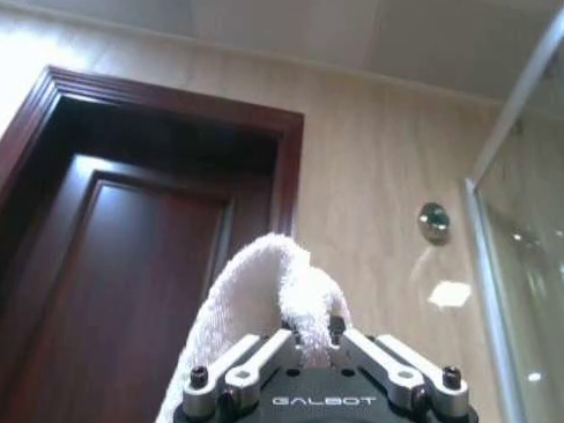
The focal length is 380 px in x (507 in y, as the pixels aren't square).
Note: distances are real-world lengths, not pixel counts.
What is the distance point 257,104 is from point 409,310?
644mm

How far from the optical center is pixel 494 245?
3.236 feet

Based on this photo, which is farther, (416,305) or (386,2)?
(386,2)

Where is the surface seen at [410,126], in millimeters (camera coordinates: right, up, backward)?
(438, 216, -1249)

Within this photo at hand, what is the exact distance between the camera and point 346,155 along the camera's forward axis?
3.790ft

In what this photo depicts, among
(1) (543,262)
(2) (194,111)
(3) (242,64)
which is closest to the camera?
(1) (543,262)

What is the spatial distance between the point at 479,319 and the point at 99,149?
3.789 ft

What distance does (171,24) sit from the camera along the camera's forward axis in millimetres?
1280

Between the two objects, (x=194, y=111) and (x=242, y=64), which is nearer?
(x=194, y=111)

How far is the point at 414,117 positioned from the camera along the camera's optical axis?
1272 mm

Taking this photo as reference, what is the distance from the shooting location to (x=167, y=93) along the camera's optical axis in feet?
3.81

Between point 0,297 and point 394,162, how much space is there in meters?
1.11

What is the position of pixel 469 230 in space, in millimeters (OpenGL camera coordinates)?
(541, -41, -1055)

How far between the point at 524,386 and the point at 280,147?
2.516ft

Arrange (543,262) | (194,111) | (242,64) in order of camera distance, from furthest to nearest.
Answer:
(242,64), (194,111), (543,262)

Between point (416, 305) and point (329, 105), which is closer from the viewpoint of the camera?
point (416, 305)

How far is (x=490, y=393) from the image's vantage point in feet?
2.79

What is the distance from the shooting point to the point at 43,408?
0.85m

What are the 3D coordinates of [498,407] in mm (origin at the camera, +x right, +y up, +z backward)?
(495, -335, -837)

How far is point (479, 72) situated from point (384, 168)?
47.2 centimetres

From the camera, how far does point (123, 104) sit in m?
1.13

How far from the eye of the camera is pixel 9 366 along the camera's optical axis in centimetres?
87.2

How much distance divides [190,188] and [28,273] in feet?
1.47
